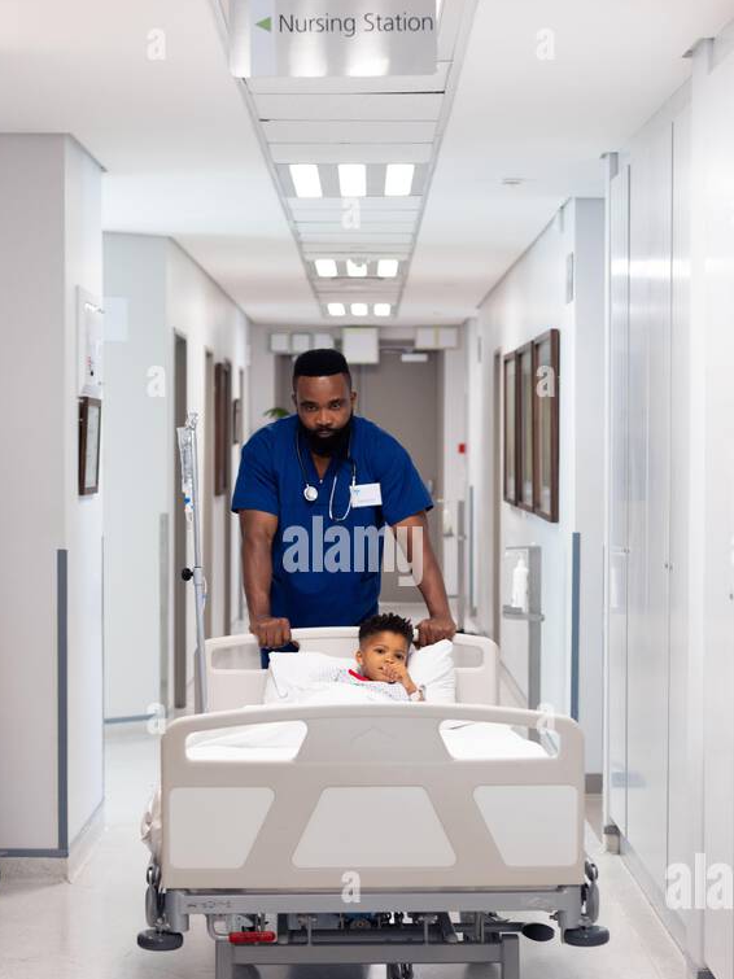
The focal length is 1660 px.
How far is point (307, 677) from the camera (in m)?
4.746
